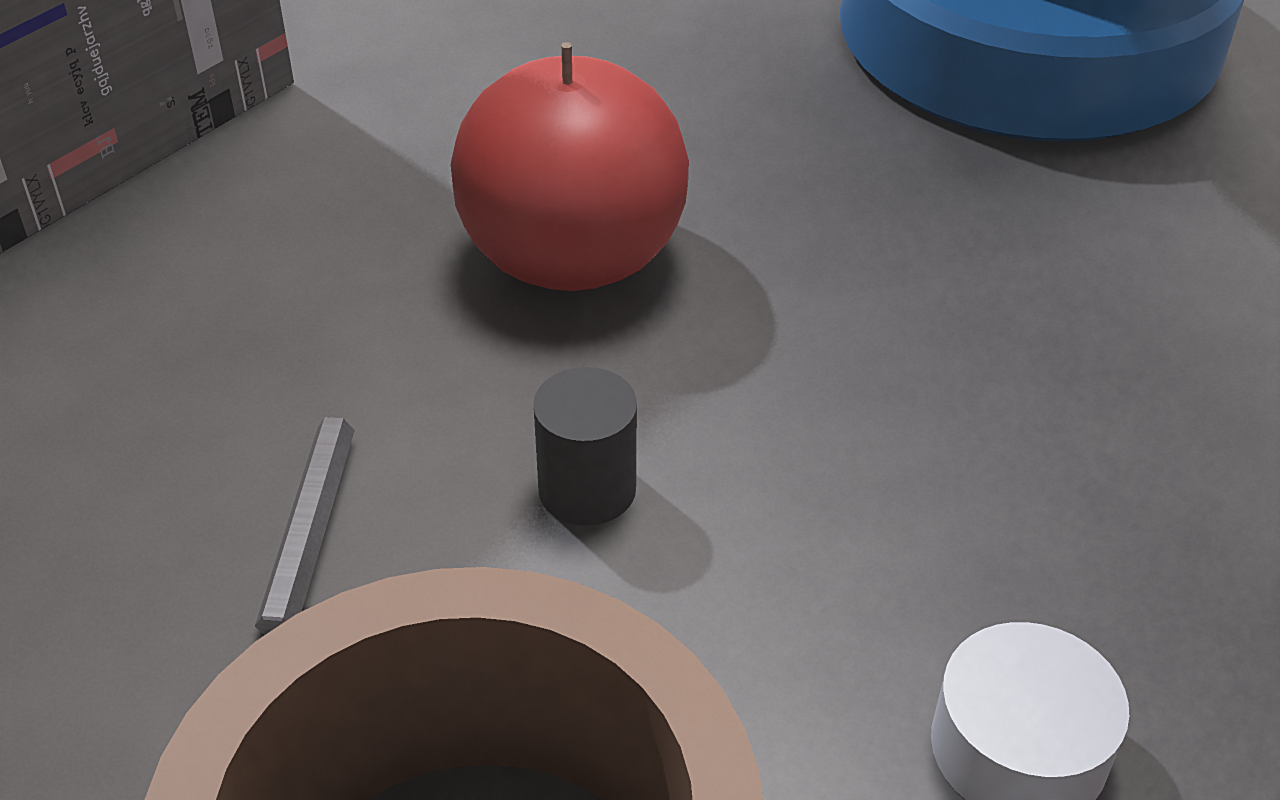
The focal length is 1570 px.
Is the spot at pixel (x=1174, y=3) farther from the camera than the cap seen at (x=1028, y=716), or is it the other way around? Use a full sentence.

Between the spot at pixel (x=1174, y=3) and the cap seen at (x=1028, y=716), the more distant from the lens is the spot at pixel (x=1174, y=3).

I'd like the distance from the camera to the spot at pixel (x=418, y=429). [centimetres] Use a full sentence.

Seen from the camera, the spot at pixel (x=418, y=429) lies at a depth of 37 cm.

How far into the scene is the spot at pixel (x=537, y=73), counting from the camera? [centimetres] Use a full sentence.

The distance from the camera to the spot at pixel (x=537, y=73) is 38 cm.

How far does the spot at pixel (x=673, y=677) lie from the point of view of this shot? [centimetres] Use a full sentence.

The spot at pixel (x=673, y=677) sits 27 cm from the camera.

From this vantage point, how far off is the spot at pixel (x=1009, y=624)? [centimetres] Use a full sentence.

Measured from the camera, the spot at pixel (x=1009, y=624) is 31 cm away.

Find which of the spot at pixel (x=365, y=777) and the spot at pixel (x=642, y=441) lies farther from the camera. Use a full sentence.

When the spot at pixel (x=365, y=777) and the spot at pixel (x=642, y=441) are compared by camera distance, the farther is the spot at pixel (x=642, y=441).

